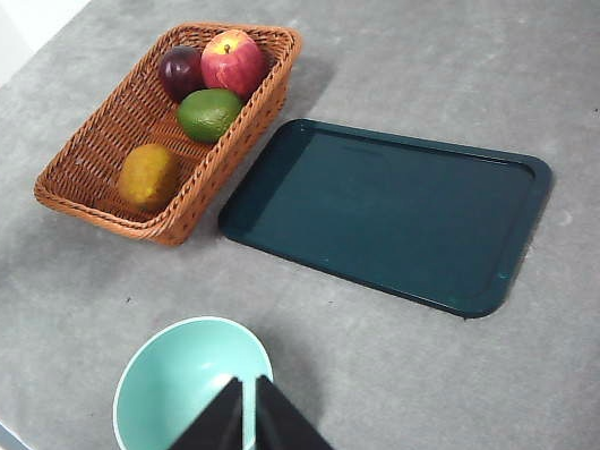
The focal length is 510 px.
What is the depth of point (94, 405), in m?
0.445
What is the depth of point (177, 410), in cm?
40.7
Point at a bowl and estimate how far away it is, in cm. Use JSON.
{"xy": [182, 391], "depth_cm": 41.2}
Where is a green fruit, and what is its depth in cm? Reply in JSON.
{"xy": [210, 113], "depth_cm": 52.6}
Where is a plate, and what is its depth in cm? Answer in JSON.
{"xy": [385, 217], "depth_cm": 45.4}
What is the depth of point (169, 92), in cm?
59.7
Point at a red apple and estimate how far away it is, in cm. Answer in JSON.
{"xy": [232, 62], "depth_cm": 53.2}
